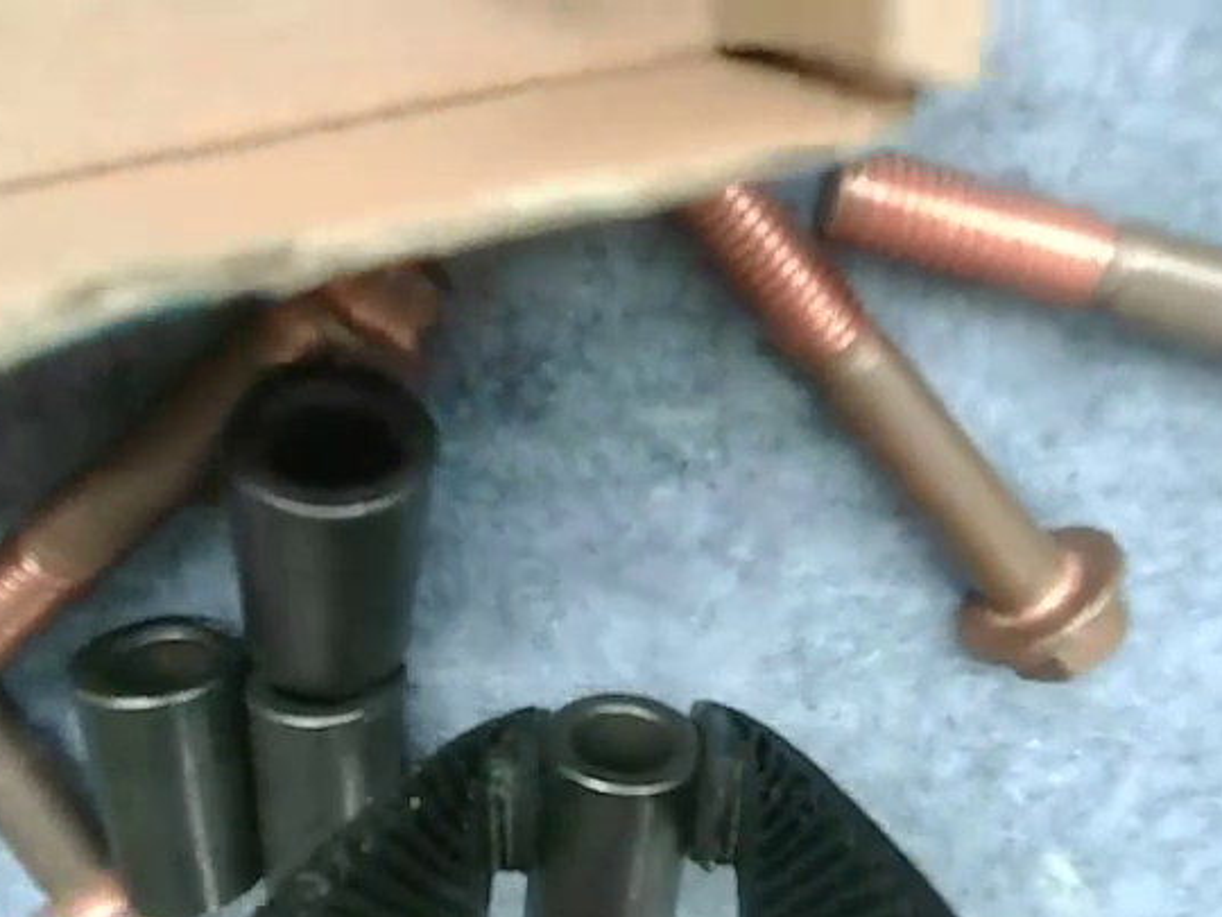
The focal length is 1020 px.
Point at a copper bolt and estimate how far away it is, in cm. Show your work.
Location: (1044, 612)
Edges: (731, 284), (1104, 657)
Size in the image = √((1104 - 731)² + (657 - 284)²) = 528 px
Actual size ≈ 5.8 cm
Distance = focal length · actual size / size in the image = 1020 · 5.8 / 528 = 11.2 cm
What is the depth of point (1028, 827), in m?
0.146
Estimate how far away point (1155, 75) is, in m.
0.097
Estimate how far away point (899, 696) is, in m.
0.133
